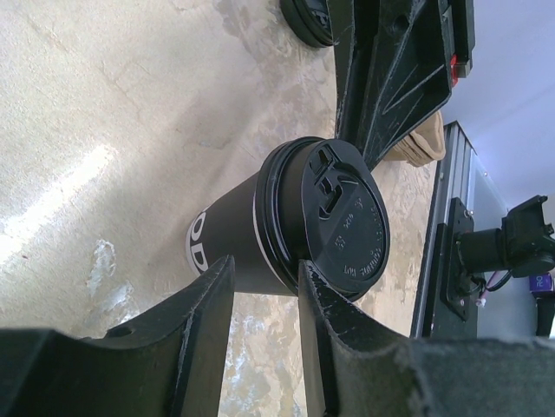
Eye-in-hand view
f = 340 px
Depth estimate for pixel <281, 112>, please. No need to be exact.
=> 0.34m
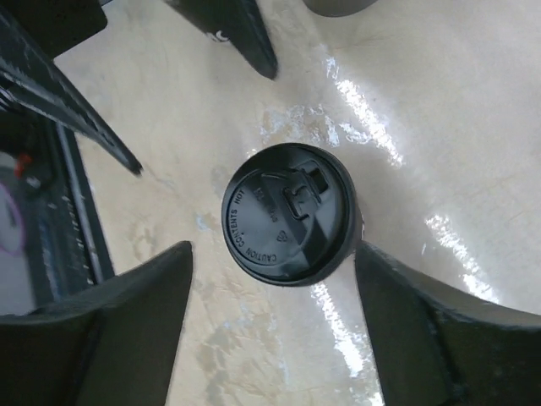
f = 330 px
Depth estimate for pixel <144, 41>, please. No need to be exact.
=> 0.45m
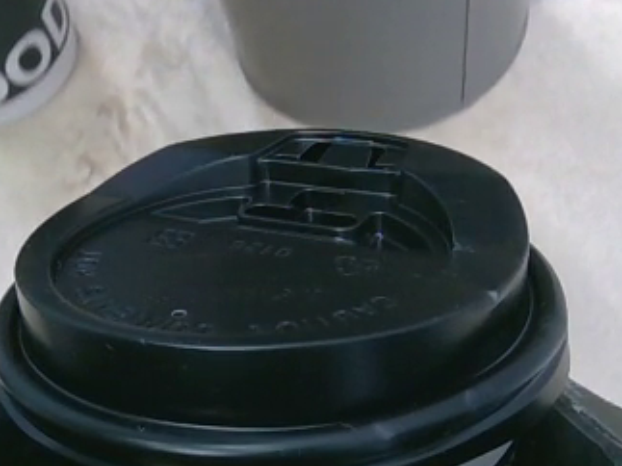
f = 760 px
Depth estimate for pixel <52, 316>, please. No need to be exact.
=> 0.09m
